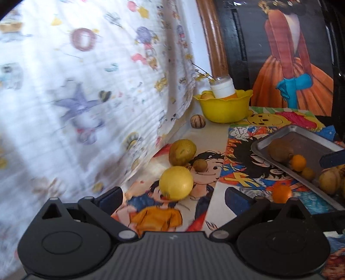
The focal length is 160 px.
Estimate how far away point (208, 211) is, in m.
0.21
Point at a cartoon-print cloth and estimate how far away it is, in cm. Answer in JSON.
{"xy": [215, 138], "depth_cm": 45.3}
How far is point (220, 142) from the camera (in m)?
0.42
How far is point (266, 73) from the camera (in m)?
0.70
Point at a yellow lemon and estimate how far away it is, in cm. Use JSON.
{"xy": [176, 183], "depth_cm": 24.0}
